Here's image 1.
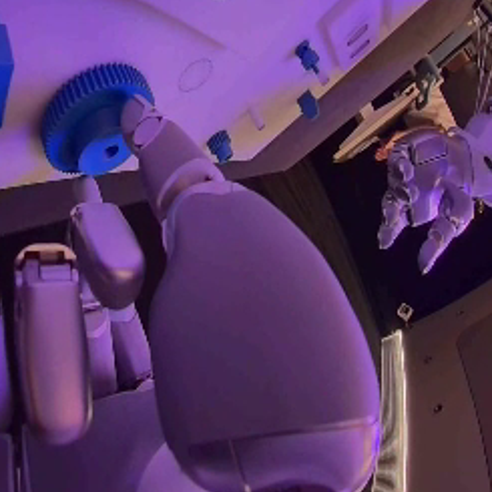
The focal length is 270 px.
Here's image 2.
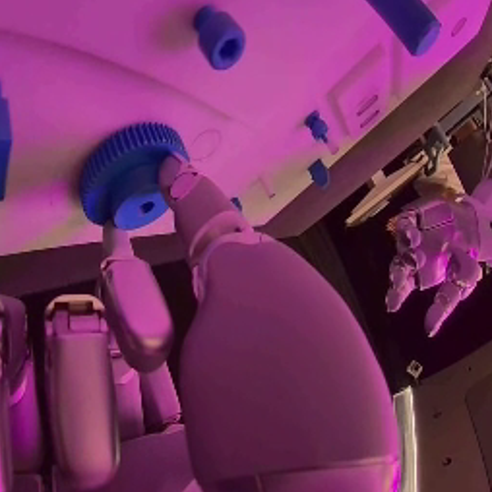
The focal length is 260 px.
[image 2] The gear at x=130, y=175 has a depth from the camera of 10.8 cm.
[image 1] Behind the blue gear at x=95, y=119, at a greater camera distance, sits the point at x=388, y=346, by 251.9 cm.
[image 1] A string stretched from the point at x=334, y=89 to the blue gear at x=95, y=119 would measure 34.8 cm.
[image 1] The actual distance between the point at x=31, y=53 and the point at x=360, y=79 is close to 44.3 cm.
